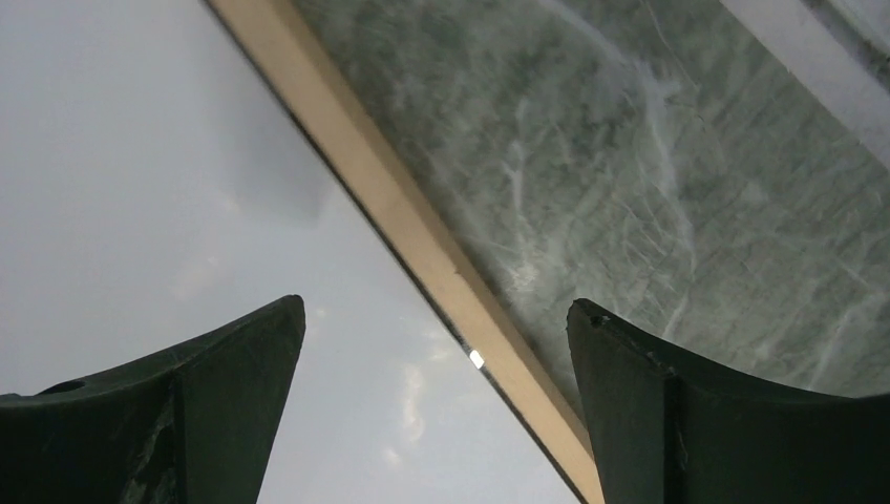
Q: right shift needed to reach the brown backing board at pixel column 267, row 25? Answer in JSON.
A: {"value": false}
Q: Depth to the brown backing board, please. Use centimetres. Answer in JSON.
A: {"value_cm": 14.3}
